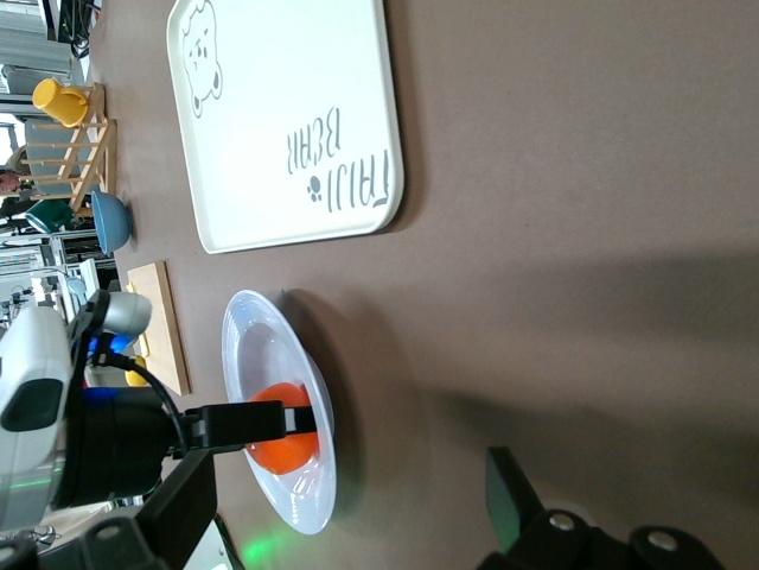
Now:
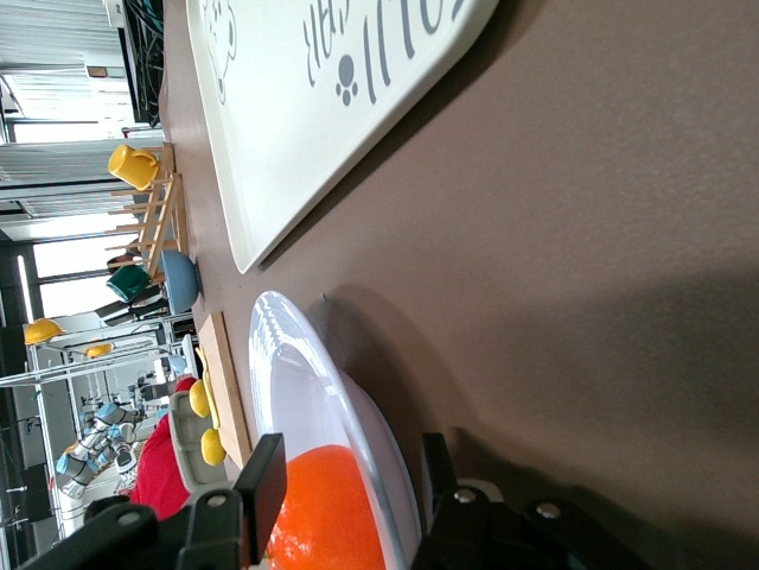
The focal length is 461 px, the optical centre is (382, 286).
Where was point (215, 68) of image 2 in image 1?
[191, 84]
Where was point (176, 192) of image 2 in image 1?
[109, 137]
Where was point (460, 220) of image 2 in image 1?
[368, 287]
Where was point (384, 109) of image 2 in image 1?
[336, 223]
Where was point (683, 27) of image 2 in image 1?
[441, 265]
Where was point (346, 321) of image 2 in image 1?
[298, 310]
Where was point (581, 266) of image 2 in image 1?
[410, 324]
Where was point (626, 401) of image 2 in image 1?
[419, 374]
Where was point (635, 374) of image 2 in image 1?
[422, 365]
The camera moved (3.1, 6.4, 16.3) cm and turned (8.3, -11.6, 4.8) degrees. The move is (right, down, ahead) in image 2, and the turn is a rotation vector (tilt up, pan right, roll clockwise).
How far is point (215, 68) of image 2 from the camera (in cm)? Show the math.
In image 1: (191, 84)
Lens distortion: small
Without the rotation = (191, 84) rotated by (-8.3, 11.6, -4.8) degrees = (288, 180)
Parallax in y = 180 - 68 = 112 px
Pixels from centre = 180 - 286 = -106 px
Depth = (focal length * move down - pixels from centre * move ahead) / parallax = (461 * 6.4 - (-106) * 16.3) / 112 = (2950.4 - (-1727.8)) / 112 = 4678.2 / 112 = 41.8 cm
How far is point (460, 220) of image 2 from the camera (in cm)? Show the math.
In image 1: (368, 287)
Lens distortion: small
Without the rotation = (368, 287) rotated by (-8.3, 11.6, -4.8) degrees = (466, 352)
Parallax in y = 352 - 220 = 132 px
Pixels from centre = 352 - 286 = 66 px
Depth = (focal length * move down - pixels from centre * move ahead) / parallax = (461 * 6.4 - 66 * 16.3) / 132 = (2950.4 - 1075.8) / 132 = 1874.6 / 132 = 14.2 cm
